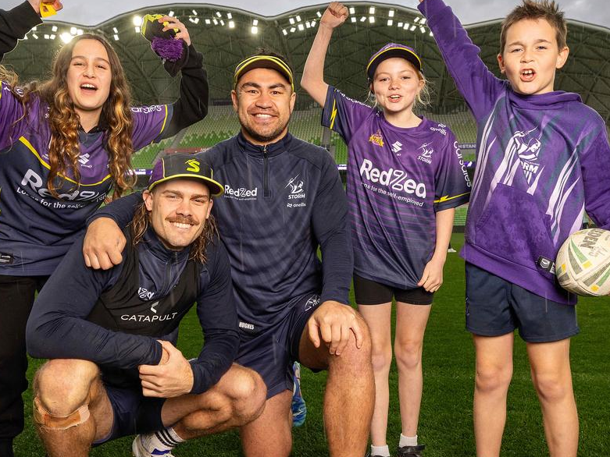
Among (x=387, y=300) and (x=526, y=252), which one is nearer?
(x=526, y=252)

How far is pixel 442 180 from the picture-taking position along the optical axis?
10.9ft

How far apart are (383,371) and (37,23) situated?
2613mm

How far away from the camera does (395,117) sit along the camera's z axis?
133 inches

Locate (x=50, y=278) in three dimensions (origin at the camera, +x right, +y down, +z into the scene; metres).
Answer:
(-1.19, 0.23, 2.68)

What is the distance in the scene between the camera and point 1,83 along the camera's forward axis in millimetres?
2917

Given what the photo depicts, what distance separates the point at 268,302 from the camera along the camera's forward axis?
122 inches

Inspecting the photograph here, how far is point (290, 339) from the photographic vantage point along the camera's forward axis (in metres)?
3.06

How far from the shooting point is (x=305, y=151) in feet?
10.7

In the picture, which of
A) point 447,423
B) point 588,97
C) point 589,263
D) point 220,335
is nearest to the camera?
point 589,263

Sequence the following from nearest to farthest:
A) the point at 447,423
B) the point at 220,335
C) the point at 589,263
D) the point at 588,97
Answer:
the point at 589,263 < the point at 220,335 < the point at 447,423 < the point at 588,97

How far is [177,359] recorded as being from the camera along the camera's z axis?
103 inches

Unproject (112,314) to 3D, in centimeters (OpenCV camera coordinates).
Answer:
(-92, 41, 277)

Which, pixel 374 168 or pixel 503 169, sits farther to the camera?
pixel 374 168

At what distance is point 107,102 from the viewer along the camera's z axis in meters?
3.22

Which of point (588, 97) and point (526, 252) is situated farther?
point (588, 97)

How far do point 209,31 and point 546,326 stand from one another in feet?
108

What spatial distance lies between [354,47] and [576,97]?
32382 millimetres

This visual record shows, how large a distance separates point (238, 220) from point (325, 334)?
2.85ft

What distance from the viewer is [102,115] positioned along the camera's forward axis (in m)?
3.23

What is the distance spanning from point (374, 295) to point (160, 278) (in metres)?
1.20

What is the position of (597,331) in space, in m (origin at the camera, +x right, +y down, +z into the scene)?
(3.37, 1.19, 6.70)

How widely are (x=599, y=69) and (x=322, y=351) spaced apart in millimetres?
37292
